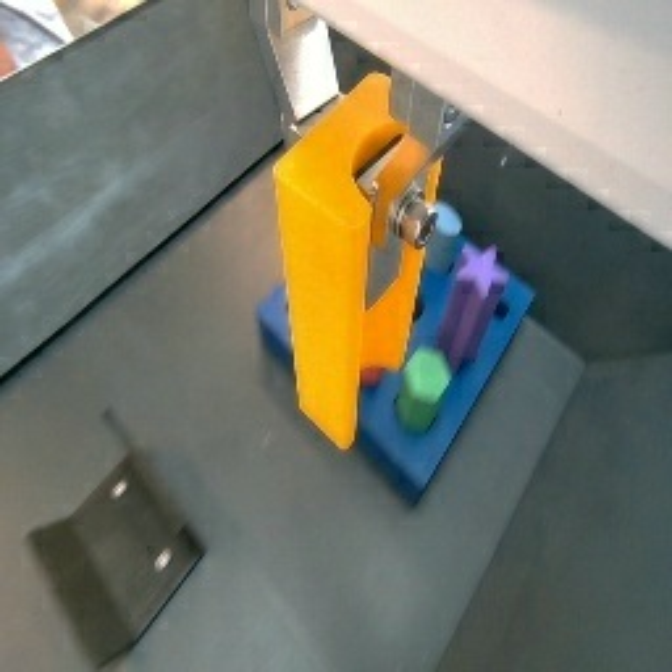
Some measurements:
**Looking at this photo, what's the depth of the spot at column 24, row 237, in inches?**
19.0 inches.

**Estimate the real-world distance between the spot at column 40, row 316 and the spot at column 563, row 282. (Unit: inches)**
24.4 inches.

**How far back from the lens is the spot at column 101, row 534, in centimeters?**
39.9 centimeters.

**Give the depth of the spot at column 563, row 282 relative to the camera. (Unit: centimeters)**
47.6 centimeters.

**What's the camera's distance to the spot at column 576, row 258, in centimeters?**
45.6 centimeters.

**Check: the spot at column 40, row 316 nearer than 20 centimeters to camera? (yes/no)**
No.

